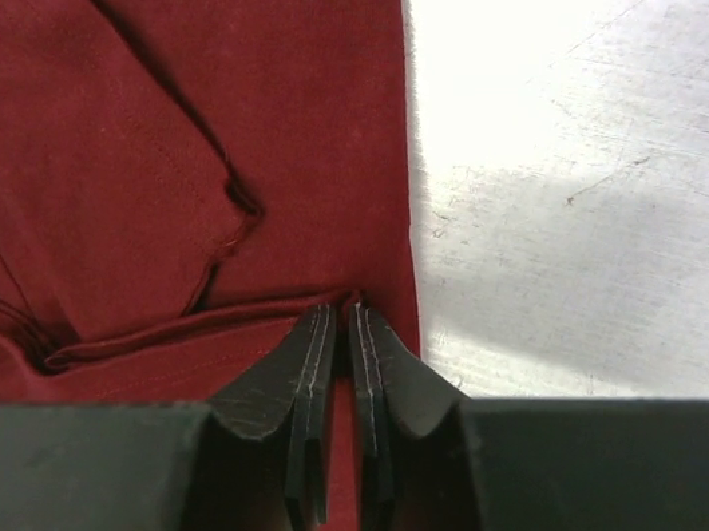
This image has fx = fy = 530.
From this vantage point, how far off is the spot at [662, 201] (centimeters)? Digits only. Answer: 12.9
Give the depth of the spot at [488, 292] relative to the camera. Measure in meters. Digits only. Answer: 0.155
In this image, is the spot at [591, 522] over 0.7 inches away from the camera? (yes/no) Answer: Yes
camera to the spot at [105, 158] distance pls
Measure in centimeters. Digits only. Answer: 16.9
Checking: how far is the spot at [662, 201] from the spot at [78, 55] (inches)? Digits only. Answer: 6.7
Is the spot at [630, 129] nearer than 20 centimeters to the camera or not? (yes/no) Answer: Yes
